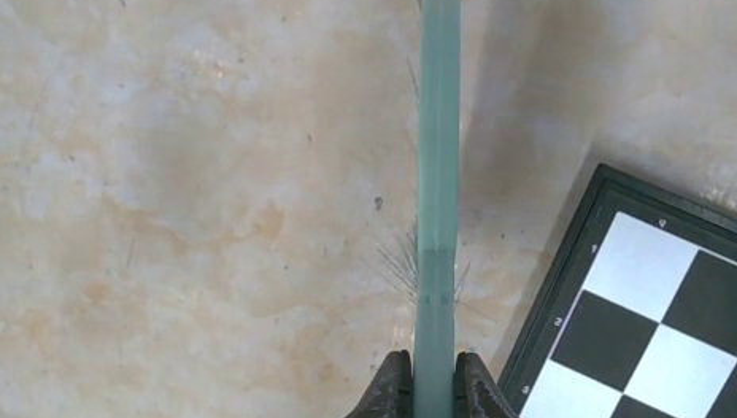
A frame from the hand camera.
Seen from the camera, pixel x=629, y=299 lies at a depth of 0.28m.
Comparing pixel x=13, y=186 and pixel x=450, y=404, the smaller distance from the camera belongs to pixel x=450, y=404.
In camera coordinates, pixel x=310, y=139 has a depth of 0.33m.
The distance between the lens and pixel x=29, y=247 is 0.40m.
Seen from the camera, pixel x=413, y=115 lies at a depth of 0.32m.
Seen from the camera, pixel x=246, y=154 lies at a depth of 0.35m.
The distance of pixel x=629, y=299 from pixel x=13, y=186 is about 0.32m.
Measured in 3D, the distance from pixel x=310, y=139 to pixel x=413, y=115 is 0.05m.
